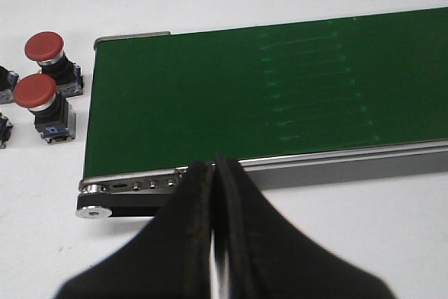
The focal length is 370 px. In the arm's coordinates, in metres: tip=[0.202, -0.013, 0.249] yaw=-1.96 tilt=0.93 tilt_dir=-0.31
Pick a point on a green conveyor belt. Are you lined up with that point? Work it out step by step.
Green conveyor belt: at (345, 83)
Spot straight below the gripper: (228, 295)
Offset right in the picture ≈ 0.111 m
Offset up in the picture ≈ 0.169 m
Picture right, in the arm's axes = (cos(yaw), sin(yaw)) = (cos(-1.96), sin(-1.96)) = (-0.379, -0.925)
Picture up, in the arm's axes = (-sin(yaw), cos(yaw)) = (0.925, -0.379)
Move = offset right * picture right + offset up * picture up = 0.111 * (-0.379, -0.925) + 0.169 * (0.925, -0.379) = (0.114, -0.167) m
Target = tip + move = (0.202, -0.013) + (0.114, -0.167) = (0.316, -0.180) m
Length of the move = sqrt(0.114^2 + (-0.167)^2) = 0.202 m
Lined up (within 0.02 m)? 0.202 >= 0.02, so no
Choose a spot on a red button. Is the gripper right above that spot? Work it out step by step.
Red button: at (44, 46)
Spot straight below the gripper: (228, 295)
Offset right in the picture ≈ -0.180 m
Offset up in the picture ≈ 0.212 m
Picture right, in the arm's axes = (cos(yaw), sin(yaw)) = (cos(-1.96), sin(-1.96)) = (-0.379, -0.925)
Picture up, in the arm's axes = (-sin(yaw), cos(yaw)) = (0.925, -0.379)
Move = offset right * picture right + offset up * picture up = -0.180 * (-0.379, -0.925) + 0.212 * (0.925, -0.379) = (0.264, 0.086) m
Target = tip + move = (0.202, -0.013) + (0.264, 0.086) = (0.466, 0.073) m
Length of the move = sqrt(0.264^2 + 0.086^2) = 0.278 m
Lined up (within 0.02 m)? 0.278 >= 0.02, so no
